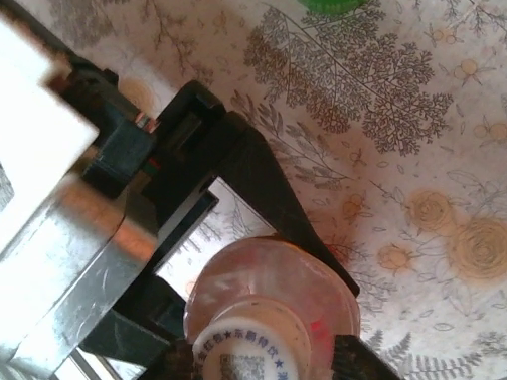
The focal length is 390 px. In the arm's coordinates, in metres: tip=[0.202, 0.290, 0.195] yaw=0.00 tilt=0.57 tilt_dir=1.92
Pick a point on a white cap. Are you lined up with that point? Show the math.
White cap: pixel (247, 364)
Where the gripper would land: (265, 355)
Gap right in the picture ≈ -0.003 m
Gap up in the picture ≈ -0.001 m
Picture right, in the arm's axes = (cos(yaw), sin(yaw)) = (cos(0.00), sin(0.00)) = (1.000, 0.000)
Picture up, in the arm's axes = (-sin(yaw), cos(yaw)) = (0.000, 1.000)
Move = gap right × picture right + gap up × picture up = -0.003 × (1.000, 0.000) + (-0.001) × (0.000, 1.000) = (-0.003, -0.001) m
Target = tip + move = (0.202, 0.290) + (-0.003, -0.001) = (0.199, 0.289) m
Distance to move = √((-0.003)² + (-0.001)²) = 0.003 m
Lined up (within 0.02 m)? 0.003 < 0.02, so yes
